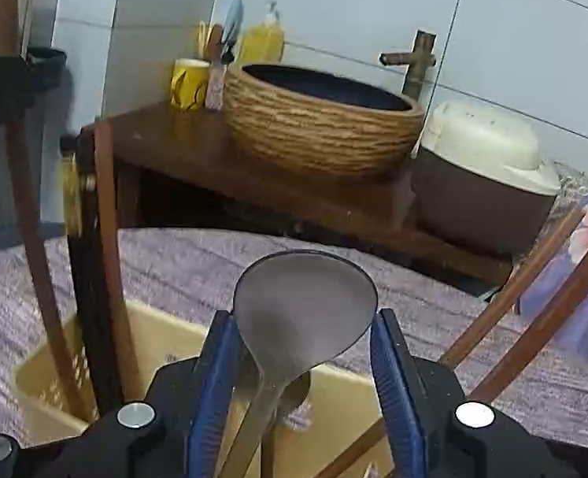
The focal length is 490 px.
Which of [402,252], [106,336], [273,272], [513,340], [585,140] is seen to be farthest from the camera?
[585,140]

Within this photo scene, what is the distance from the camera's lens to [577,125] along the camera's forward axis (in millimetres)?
986

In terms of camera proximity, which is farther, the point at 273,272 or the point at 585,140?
the point at 585,140

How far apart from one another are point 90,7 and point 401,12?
68.4cm

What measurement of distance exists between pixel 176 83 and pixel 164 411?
1037mm

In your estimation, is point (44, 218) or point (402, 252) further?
point (44, 218)

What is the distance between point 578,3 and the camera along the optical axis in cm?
87.1

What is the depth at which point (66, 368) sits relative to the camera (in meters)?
0.17

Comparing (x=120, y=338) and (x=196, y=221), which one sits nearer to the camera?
(x=120, y=338)

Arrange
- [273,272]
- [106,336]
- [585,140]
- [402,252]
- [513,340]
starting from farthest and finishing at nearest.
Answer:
[585,140] → [402,252] → [513,340] → [106,336] → [273,272]

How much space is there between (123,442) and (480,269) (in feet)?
2.29

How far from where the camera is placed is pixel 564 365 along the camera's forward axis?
1.505ft

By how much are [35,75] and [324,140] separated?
52.2 cm

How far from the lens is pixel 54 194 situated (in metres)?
1.00

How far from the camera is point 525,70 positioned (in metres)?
0.98

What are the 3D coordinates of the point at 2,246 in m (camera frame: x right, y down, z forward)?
(-0.596, 0.026, 0.865)

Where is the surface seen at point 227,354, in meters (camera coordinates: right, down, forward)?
(-0.015, 0.027, 0.108)

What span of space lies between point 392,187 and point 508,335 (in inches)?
16.16

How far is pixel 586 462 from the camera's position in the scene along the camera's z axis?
0.07m

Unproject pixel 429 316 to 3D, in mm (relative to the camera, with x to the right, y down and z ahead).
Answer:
(147, 87, 512)

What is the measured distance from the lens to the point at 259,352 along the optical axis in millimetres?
125

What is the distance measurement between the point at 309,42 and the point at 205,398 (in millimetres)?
1130

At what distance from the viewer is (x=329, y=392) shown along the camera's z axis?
0.632 feet
